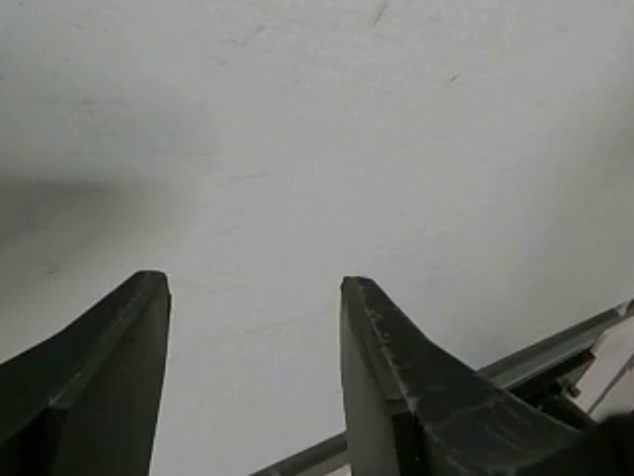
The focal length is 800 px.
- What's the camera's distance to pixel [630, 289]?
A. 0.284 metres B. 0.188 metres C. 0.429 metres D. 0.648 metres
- D. 0.648 metres
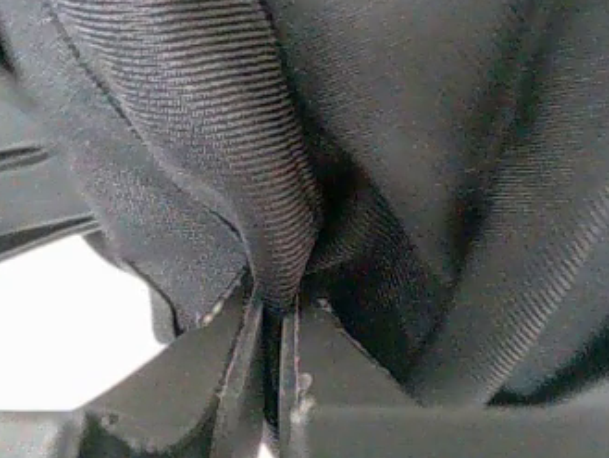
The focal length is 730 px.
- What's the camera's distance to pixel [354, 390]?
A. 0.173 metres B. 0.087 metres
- B. 0.087 metres
